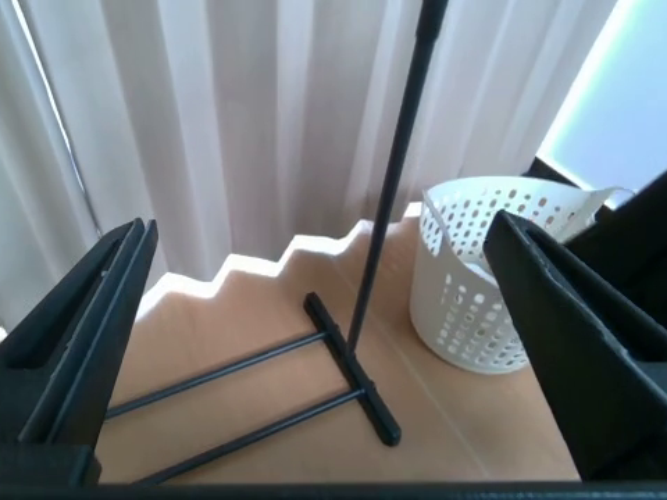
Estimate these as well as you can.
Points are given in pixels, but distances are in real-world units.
- Quick check: how far is the point at <75, 210> from the point at <57, 267>? Round it. Say it as you would aloud.
- twenty-one centimetres
- Is it the point at <204, 290> or the point at <463, 343> that's closer to the camera?
- the point at <463, 343>
- how far is it the point at <204, 290> to the point at <396, 370>
Round it. Say it as you would aloud.
- fifty-three centimetres
- How far into the scene is the point at <352, 107>, counting from the camera? Round it. Say it as you would aloud.
- one hundred five centimetres
